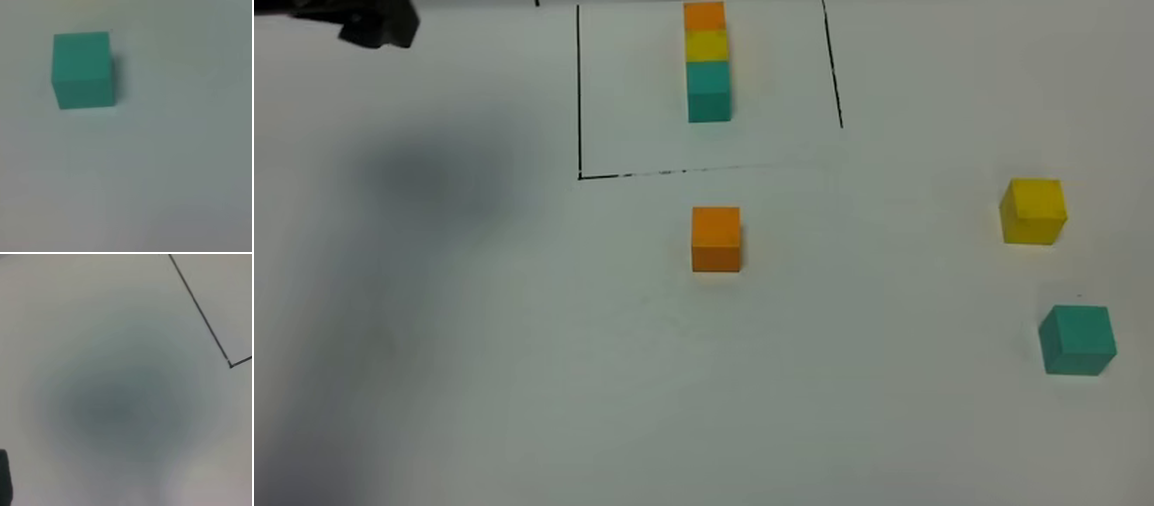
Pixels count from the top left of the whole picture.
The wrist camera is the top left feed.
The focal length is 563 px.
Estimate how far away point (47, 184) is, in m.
0.368
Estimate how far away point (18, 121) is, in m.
0.397
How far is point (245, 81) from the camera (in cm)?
41.9
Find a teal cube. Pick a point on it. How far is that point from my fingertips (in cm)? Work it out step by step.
Where the fingertips would meet: at (161, 184), depth: about 12.0 cm
Teal cube: at (82, 68), depth: about 37.4 cm
Ahead = object depth - fingertip depth = 37.4 - 12.0 = 25.4 cm
Right of the fingertips: about -4.7 cm
Down from the fingertips: about -1.4 cm
Total distance = sqrt(ahead^2 + right^2 + down^2) = sqrt(25.4^2 + (-4.7)^2 + (-1.4)^2) = 25.9 cm
